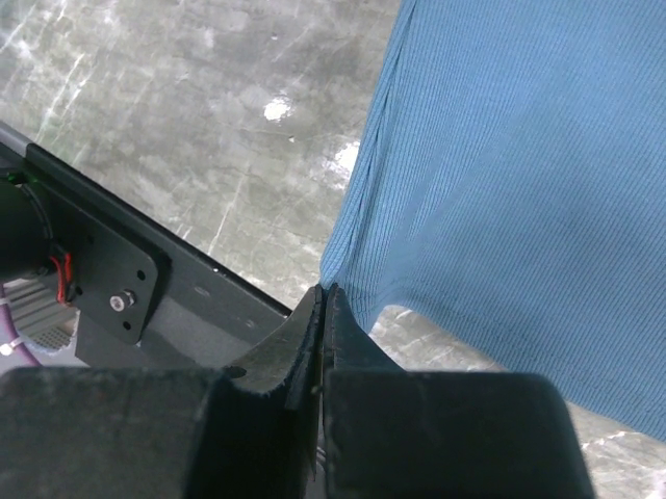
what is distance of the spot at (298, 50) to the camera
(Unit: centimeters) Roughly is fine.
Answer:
18 cm
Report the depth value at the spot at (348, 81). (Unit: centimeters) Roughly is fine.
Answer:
17 cm
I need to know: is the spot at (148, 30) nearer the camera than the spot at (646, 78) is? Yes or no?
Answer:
no
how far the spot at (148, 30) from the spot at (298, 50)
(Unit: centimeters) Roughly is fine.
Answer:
8 cm
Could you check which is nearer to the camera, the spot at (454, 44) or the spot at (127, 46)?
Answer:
the spot at (454, 44)
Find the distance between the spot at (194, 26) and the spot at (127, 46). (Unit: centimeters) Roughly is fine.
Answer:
4 cm
